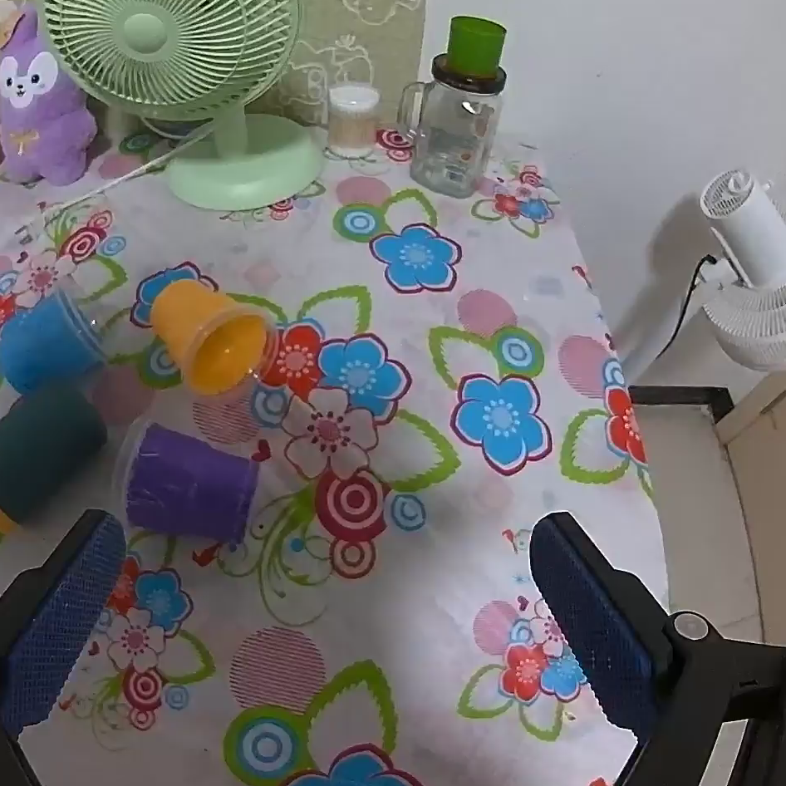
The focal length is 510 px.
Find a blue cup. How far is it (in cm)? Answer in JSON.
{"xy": [47, 346], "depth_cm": 33.8}
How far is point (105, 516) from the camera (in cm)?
10.4
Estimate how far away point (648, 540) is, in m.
0.316
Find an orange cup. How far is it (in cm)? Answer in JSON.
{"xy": [209, 337], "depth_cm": 36.2}
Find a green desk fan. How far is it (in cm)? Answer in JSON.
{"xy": [172, 38], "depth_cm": 30.0}
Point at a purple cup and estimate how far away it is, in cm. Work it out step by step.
Pixel: (190, 483)
Edges: (130, 472), (251, 504)
Size in the image = sqrt((251 - 130)^2 + (504 - 472)^2) = 125 px
Physical size ≈ 7.1 cm
Depth = focal length * physical size / size in the image = 510 * 7.1 / 125 = 29.0 cm
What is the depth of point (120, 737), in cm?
24.4
